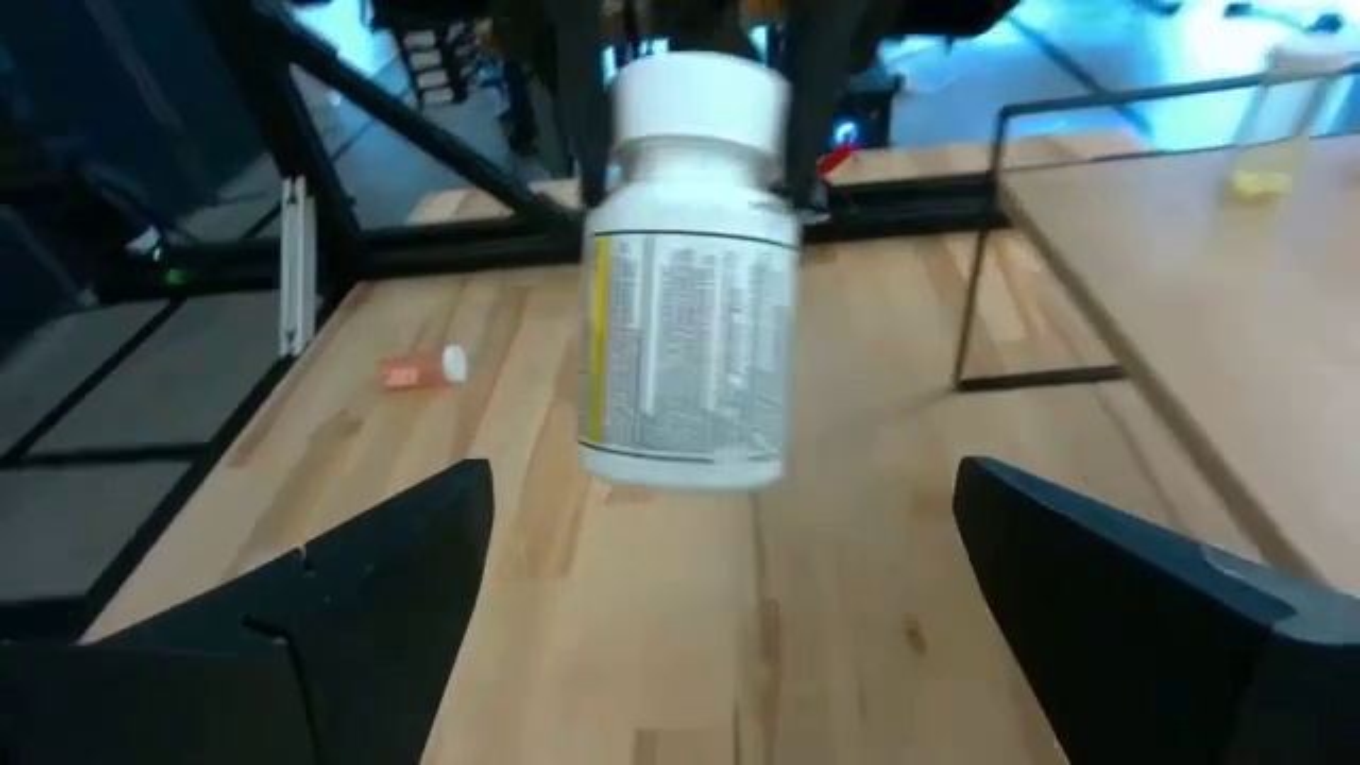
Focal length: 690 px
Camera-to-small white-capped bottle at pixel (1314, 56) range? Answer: about 26.2 centimetres
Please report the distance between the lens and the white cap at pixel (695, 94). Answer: about 14.3 centimetres
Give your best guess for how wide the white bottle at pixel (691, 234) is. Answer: about 4.7 centimetres
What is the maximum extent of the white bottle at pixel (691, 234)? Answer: about 9.1 centimetres
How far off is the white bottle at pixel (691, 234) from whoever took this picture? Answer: about 14.2 centimetres
